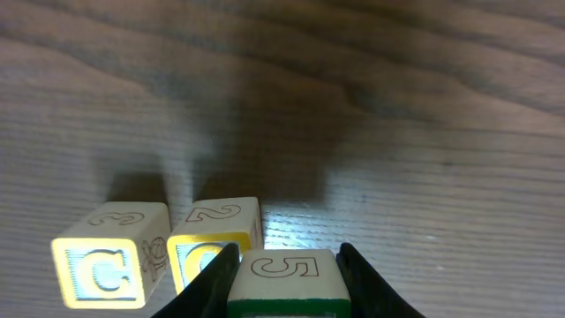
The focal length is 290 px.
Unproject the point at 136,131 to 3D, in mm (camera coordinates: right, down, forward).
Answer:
(-62, -12, 119)

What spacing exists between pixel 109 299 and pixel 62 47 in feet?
0.32

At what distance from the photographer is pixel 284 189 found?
126mm

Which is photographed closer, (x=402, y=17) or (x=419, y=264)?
(x=402, y=17)

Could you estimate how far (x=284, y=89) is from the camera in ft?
0.38

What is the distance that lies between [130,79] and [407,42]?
4.30 inches

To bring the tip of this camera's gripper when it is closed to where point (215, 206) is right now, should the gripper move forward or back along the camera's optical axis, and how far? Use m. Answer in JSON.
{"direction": "forward", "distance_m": 0.024}

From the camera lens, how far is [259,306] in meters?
0.07

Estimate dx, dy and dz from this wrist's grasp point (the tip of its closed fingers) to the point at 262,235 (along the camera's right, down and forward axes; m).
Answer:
(-0.009, 0.001, 0.035)

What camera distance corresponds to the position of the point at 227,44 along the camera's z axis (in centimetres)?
11.0

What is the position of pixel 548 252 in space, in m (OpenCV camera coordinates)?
(0.124, 0.044, 0.134)

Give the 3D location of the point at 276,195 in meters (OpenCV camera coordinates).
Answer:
(-0.003, 0.016, 0.126)

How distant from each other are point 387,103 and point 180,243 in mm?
95

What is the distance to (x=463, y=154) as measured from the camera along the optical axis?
0.398ft

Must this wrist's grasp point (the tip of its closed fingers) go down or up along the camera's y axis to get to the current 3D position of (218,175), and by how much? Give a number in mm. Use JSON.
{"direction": "up", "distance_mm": 27}

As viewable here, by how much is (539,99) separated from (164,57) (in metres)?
0.15

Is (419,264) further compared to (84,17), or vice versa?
(419,264)

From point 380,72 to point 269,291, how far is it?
8.9cm

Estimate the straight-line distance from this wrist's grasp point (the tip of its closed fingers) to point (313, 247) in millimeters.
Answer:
42

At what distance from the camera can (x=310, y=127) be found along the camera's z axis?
11.8 cm

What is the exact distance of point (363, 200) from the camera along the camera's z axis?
0.13m

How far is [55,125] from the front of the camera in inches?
4.66

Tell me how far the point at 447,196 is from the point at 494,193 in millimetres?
21

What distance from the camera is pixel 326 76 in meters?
0.11

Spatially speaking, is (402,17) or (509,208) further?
(509,208)
